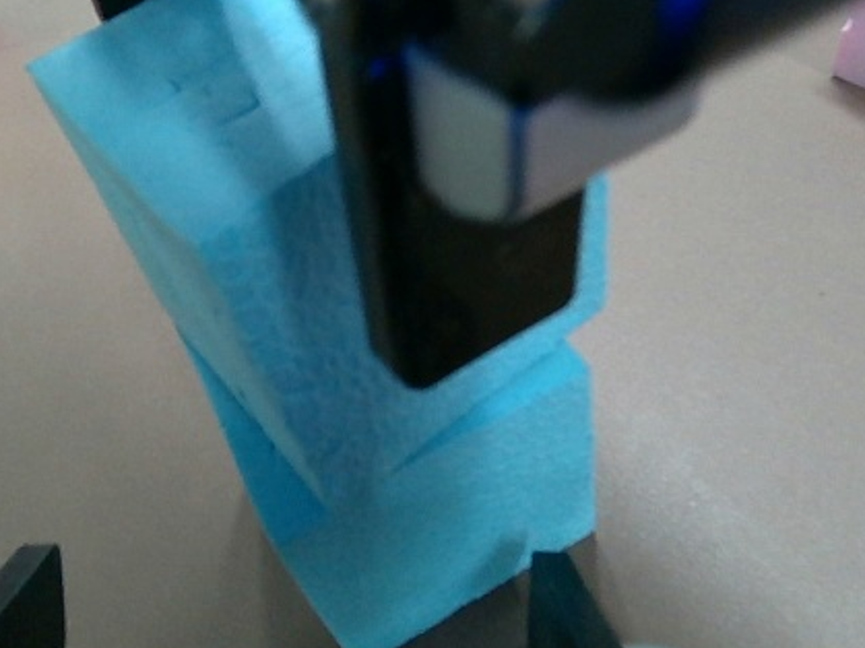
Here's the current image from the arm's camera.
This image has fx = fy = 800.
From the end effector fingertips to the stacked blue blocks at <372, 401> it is 6.9 centimeters.
